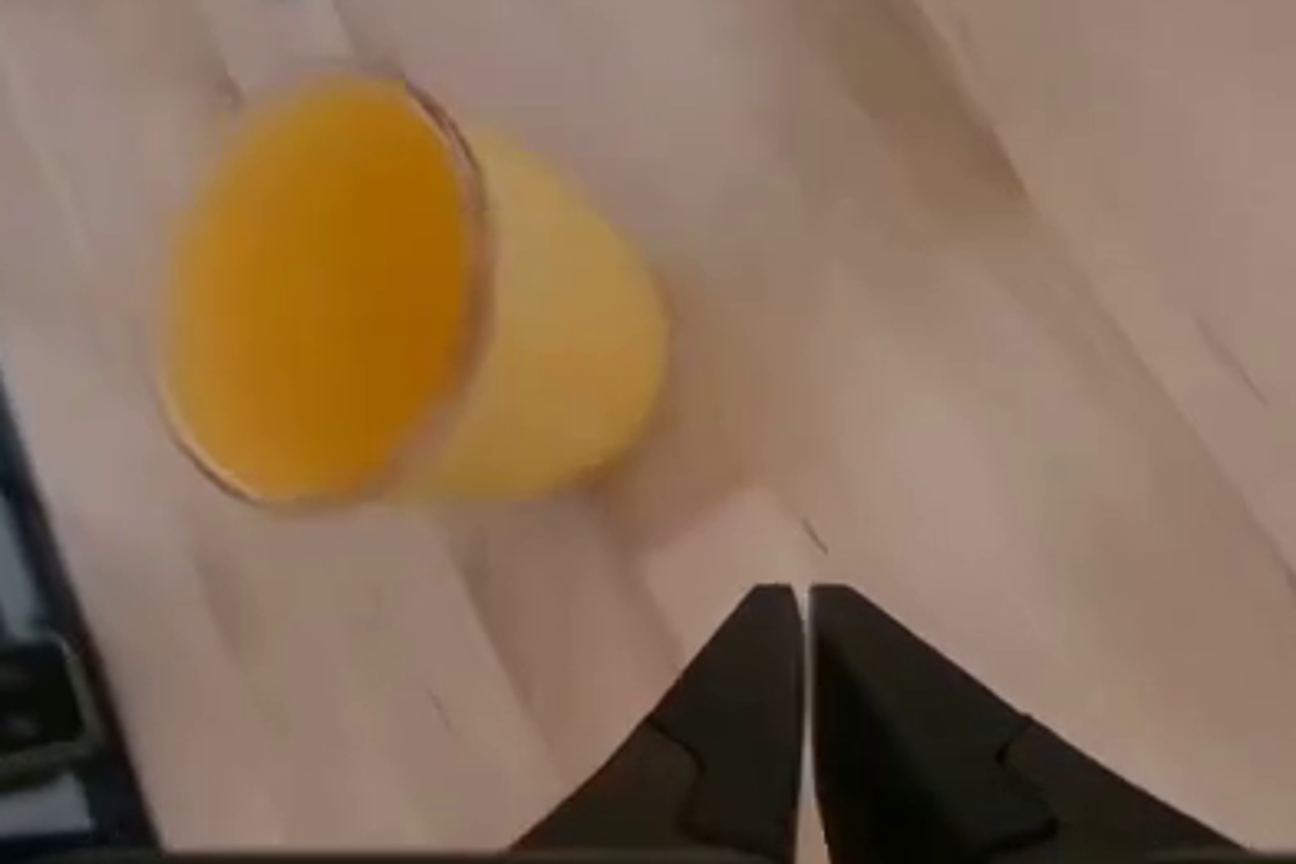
In the real world, the longest dimension of the cup seen at (410, 341) is about 10.9 cm.
A grasp on the cup seen at (410, 341) requires a jaw opening of about 7.6 cm.
